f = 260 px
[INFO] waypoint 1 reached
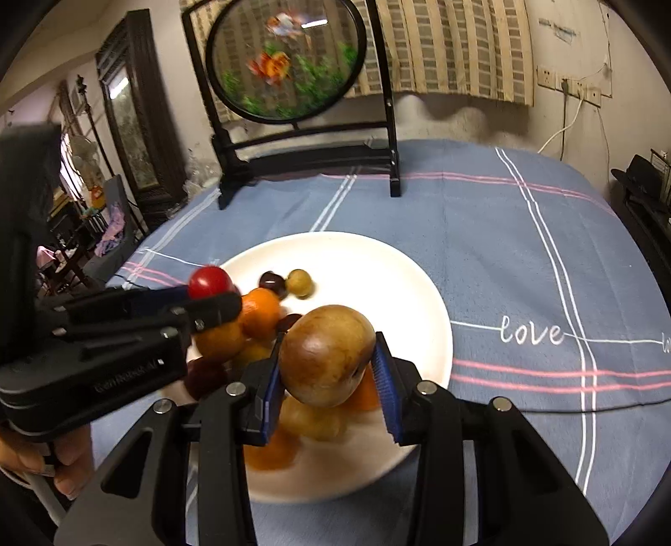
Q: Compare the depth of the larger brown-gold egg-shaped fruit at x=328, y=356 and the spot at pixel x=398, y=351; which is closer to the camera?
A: larger brown-gold egg-shaped fruit at x=328, y=356
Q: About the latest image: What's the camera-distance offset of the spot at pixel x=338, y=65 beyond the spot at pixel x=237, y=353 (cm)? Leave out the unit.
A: 14
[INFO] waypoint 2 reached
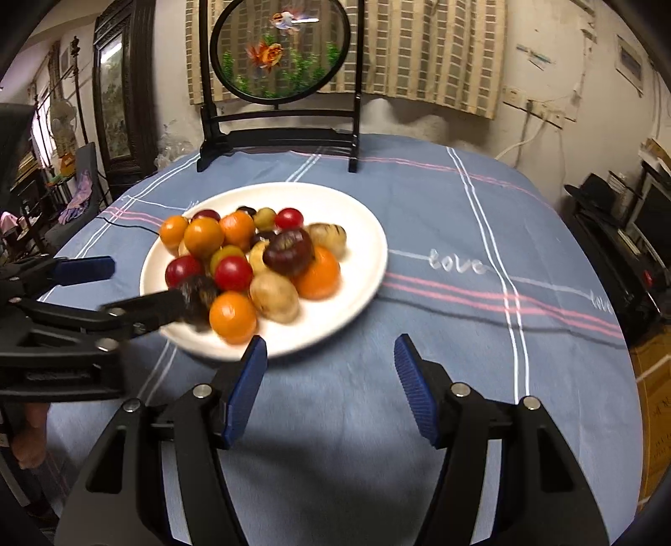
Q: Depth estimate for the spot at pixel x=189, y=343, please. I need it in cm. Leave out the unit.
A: 17
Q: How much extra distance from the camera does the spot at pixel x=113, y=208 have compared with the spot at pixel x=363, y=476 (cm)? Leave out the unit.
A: 23
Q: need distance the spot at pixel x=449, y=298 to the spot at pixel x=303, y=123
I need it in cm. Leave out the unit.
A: 113
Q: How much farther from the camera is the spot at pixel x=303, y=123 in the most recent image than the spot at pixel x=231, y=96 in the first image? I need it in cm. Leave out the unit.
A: 68
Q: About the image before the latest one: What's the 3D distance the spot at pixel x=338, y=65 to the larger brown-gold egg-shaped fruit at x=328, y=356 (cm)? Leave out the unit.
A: 43
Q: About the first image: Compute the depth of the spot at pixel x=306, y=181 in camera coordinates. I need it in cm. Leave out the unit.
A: 47
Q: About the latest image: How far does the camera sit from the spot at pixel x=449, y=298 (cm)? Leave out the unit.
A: 23
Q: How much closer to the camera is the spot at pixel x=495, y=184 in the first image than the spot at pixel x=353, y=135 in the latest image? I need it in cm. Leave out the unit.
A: 11
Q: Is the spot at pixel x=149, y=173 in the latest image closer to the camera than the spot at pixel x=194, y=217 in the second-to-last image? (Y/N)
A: N
